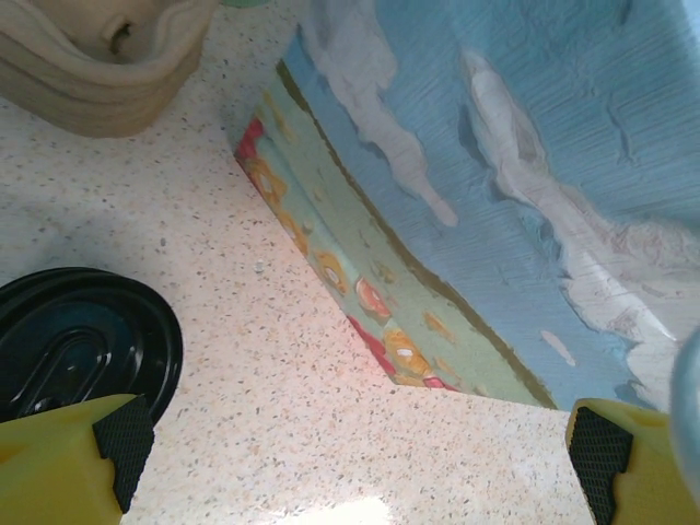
Operator: Determine the additional camera distance of pixel <266, 434> over pixel <18, 362>.
(A) 0.09 meters
(B) 0.05 meters
Robot: (A)
Operator: When you look at this picture and think about how far things are from the camera, which would you say is nearer, pixel <398, 208> or pixel <466, 203>?
(A) pixel <398, 208>
(B) pixel <466, 203>
Robot: (B)
Operator: Let me check the distance from pixel <266, 434> to pixel <536, 311>.
(A) 0.43 meters
(B) 0.09 meters
(C) 0.20 meters
(D) 0.91 meters
Robot: (C)
